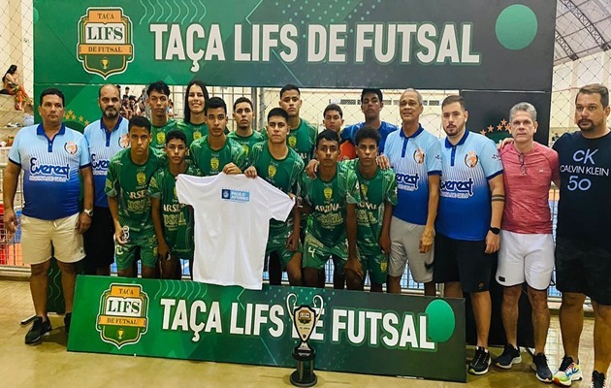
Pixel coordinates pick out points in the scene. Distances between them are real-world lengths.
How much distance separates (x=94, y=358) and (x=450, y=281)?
2783 mm

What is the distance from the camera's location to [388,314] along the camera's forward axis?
3.62 meters

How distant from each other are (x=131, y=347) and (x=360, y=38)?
3.08m

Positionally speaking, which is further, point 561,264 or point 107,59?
point 107,59

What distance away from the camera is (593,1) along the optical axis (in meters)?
17.3

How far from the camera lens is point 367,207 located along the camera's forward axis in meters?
3.79

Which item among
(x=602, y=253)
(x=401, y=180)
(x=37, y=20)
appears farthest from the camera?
(x=37, y=20)

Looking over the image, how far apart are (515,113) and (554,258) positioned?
107 centimetres

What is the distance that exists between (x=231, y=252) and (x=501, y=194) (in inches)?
80.6

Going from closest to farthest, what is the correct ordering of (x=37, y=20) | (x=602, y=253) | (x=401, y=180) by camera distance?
1. (x=602, y=253)
2. (x=401, y=180)
3. (x=37, y=20)

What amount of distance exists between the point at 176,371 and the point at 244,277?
32.3 inches

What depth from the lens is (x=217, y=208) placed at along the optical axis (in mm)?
3814

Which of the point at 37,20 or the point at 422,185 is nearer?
the point at 422,185

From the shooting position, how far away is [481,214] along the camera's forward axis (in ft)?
12.0

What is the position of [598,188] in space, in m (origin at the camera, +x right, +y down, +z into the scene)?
(1.93, -0.04, 3.27)

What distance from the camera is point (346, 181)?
370 cm

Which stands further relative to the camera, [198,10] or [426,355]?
[198,10]

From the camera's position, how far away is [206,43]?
4336mm

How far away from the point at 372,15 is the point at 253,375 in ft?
9.78

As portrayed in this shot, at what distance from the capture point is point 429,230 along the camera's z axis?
3.71m

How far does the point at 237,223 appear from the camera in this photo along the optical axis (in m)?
3.81

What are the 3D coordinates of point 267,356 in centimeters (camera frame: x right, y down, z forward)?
(-29, 121, 372)

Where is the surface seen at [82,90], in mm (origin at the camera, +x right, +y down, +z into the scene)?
(-2035, -944, 4555)
